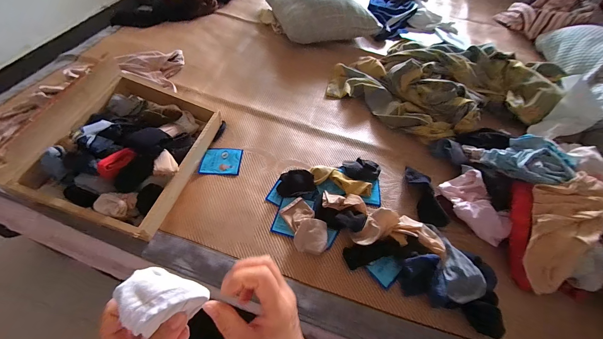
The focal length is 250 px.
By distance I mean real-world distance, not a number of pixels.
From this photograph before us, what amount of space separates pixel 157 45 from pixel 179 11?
0.24 m

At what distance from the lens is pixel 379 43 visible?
1101mm

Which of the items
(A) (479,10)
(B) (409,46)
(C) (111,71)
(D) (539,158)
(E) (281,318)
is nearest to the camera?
(E) (281,318)

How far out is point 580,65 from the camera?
0.95 m

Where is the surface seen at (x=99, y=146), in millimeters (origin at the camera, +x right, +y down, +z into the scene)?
(-448, -51, 564)

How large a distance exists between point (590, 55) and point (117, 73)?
5.261 ft

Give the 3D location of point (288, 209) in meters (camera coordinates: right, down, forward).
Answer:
(-0.033, 0.099, 0.630)

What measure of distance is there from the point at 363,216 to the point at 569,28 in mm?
1305

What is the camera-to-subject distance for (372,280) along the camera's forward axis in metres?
0.56

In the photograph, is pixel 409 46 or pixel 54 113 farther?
pixel 409 46

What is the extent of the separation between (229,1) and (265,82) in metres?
0.59

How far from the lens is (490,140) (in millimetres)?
695

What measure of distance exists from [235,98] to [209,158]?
0.26 m

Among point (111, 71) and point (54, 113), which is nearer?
point (54, 113)

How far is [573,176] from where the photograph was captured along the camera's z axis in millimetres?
571

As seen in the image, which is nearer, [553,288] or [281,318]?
[281,318]

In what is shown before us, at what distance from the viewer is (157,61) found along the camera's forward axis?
2.753ft

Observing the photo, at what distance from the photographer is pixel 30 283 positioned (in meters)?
1.11

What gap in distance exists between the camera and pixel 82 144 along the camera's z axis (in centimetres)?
55.3

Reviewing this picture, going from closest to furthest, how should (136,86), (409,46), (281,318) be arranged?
(281,318)
(136,86)
(409,46)

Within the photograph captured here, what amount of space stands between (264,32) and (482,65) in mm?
824

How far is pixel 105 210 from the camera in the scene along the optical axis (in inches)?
21.26

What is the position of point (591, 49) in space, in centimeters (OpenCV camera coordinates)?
(109.5, -45.4, 96.1)
